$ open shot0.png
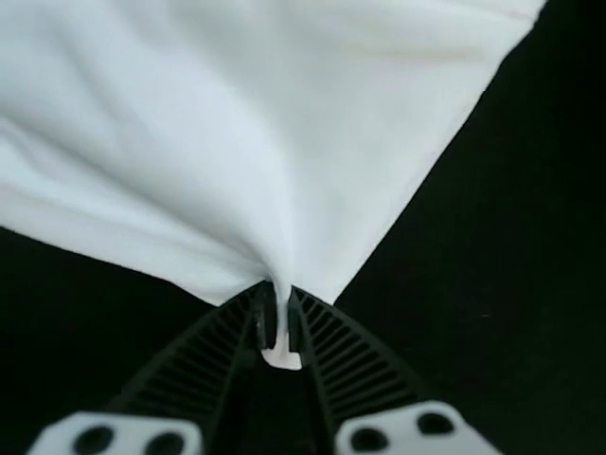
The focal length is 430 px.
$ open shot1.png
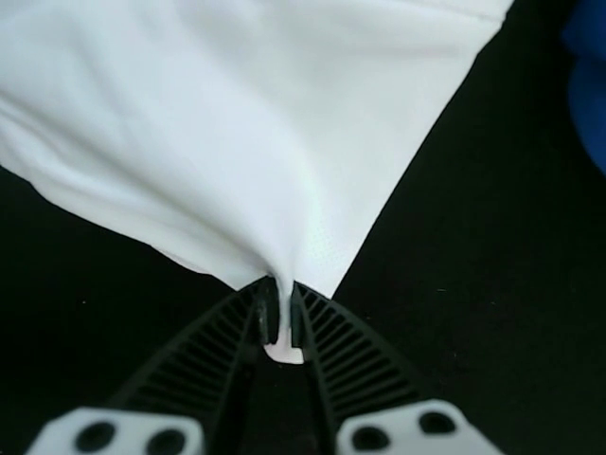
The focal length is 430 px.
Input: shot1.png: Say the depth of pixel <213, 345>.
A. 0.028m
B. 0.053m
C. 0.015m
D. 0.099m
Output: D
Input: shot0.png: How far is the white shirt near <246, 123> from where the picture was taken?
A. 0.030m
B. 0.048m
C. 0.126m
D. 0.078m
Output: C
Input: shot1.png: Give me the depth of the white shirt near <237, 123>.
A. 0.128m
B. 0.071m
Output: A
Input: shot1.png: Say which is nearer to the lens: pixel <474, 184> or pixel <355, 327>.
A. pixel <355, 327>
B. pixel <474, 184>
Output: A
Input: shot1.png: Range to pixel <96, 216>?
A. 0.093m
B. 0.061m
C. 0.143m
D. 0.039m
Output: C
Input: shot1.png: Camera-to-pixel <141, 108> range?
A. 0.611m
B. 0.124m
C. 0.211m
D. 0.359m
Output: B
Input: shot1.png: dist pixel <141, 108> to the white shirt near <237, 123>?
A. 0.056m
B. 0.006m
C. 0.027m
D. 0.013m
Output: C
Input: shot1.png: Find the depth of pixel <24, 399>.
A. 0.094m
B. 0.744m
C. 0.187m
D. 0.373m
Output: C
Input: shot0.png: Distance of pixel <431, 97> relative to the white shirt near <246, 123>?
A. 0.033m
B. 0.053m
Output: B
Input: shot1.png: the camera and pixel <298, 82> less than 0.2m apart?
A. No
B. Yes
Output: B
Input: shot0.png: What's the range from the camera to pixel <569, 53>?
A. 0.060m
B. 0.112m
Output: B
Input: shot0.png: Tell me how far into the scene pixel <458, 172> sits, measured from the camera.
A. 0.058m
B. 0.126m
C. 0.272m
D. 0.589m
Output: B
